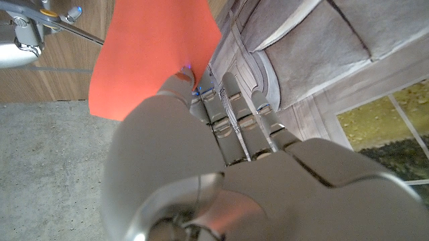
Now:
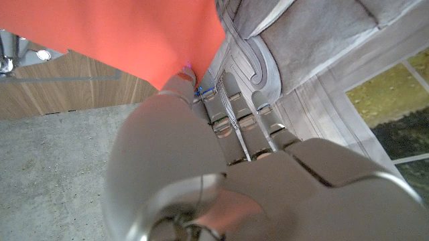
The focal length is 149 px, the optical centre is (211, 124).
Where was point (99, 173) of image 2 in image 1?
[101, 161]
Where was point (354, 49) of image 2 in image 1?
[348, 77]
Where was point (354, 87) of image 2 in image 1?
[344, 111]
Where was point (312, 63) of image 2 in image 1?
[310, 84]
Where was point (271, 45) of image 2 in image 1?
[274, 61]
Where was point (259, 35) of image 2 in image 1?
[264, 50]
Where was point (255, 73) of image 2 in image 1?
[257, 85]
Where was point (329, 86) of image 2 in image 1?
[323, 107]
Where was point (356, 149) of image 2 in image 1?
hidden
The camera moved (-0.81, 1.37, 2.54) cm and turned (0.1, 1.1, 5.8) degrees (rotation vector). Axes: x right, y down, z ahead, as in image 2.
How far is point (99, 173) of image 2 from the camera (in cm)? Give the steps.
Same point in image 1: (101, 161)
Lens distortion: small
Without the rotation = (101, 161) rotated by (-0.1, -1.1, -5.8) degrees = (101, 173)
Parallax in x = 101 − 99 = 2 px, too small to triangulate
Depth ≈ 65.8 cm
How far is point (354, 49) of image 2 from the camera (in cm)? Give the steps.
Same point in image 1: (348, 77)
Lens distortion: small, but non-square pixels can throw off triangulation
Depth ≈ 27.7 cm
